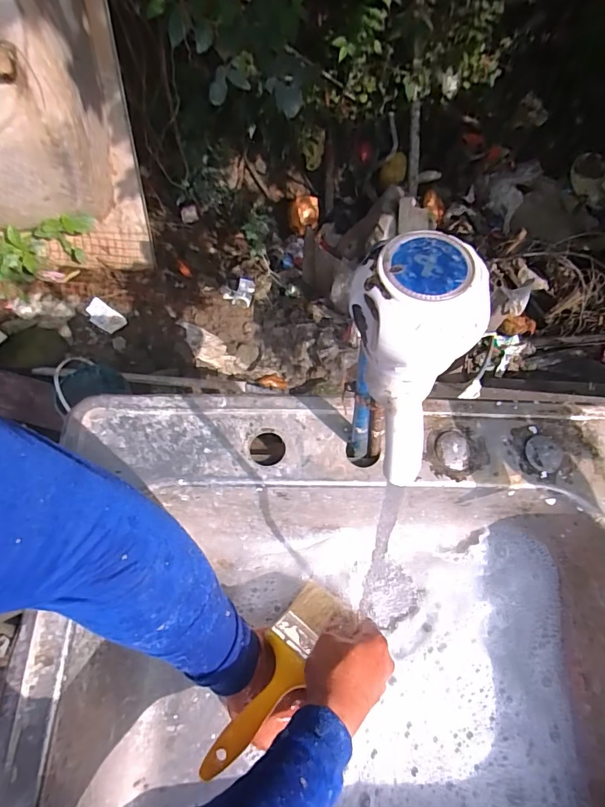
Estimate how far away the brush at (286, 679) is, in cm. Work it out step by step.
Opposite edges: (334, 593), (199, 776)
Actual size across the view ~ 23.3 cm
Apparent size = sqrt((334 - 199)**2 + (776 - 593)**2) = 227 px
Focal length ~ 440 px
Distance = focal length * actual size / apparent size = 440 * 23.3 / 227 = 45.2 cm
